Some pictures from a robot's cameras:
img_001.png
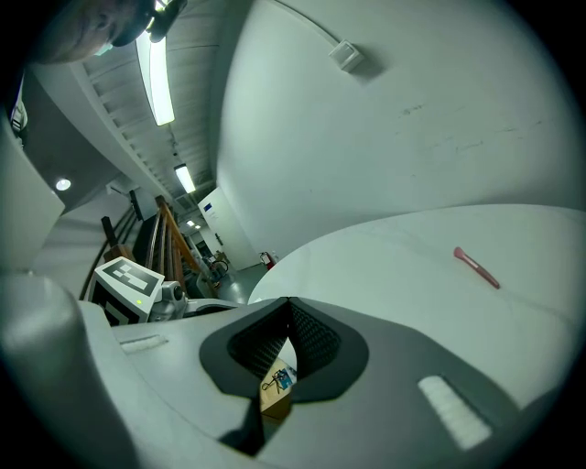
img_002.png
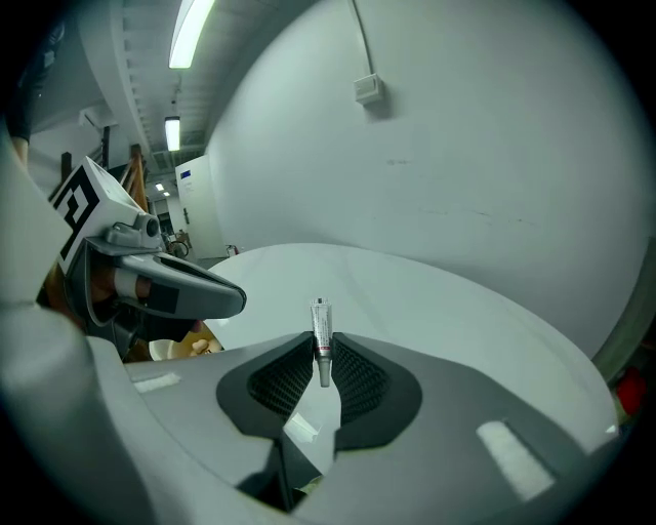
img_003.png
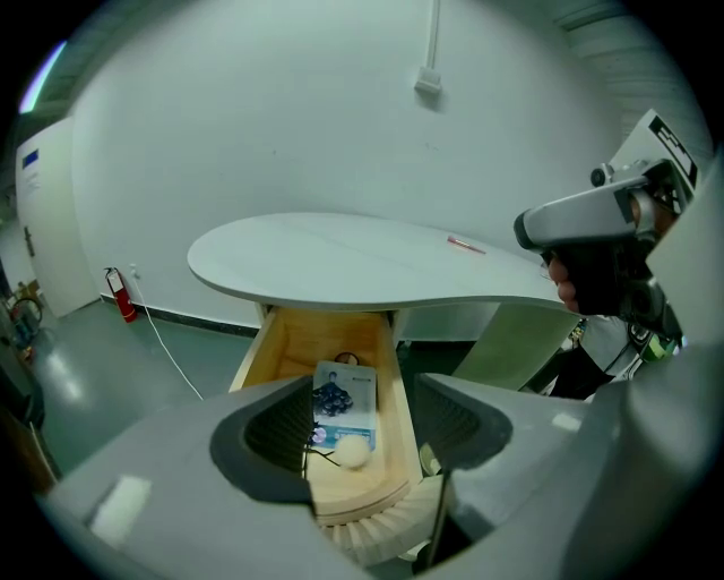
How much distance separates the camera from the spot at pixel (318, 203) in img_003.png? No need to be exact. ~0.6 meters
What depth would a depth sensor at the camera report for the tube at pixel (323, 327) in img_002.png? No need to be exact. ~0.1 meters
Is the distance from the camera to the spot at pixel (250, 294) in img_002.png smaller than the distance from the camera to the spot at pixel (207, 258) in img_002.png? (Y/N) Y
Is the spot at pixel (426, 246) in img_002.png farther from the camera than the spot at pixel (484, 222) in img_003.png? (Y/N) N
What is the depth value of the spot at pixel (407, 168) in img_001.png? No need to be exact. ~0.3 meters
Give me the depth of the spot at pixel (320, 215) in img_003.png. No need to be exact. ~0.5 meters
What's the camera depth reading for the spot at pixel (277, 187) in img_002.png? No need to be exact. ~0.9 meters
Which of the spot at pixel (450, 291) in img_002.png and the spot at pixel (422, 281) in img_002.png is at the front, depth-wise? The spot at pixel (450, 291) in img_002.png
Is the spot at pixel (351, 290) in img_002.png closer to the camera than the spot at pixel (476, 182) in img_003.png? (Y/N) Y
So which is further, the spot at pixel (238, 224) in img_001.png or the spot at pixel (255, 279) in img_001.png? The spot at pixel (238, 224) in img_001.png
